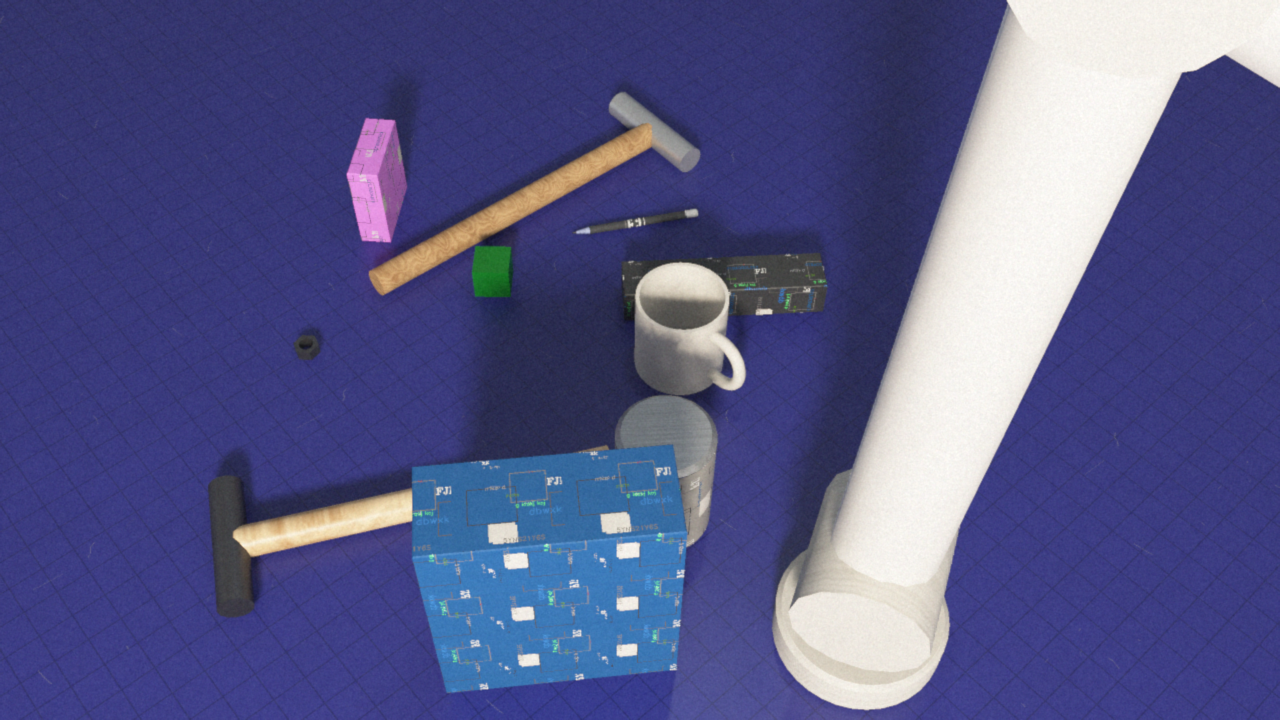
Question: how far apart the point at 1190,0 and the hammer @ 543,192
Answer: 80 cm.

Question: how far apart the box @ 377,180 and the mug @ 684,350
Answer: 32 cm.

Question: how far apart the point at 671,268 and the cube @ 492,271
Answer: 17 cm.

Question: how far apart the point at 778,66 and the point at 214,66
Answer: 60 cm.

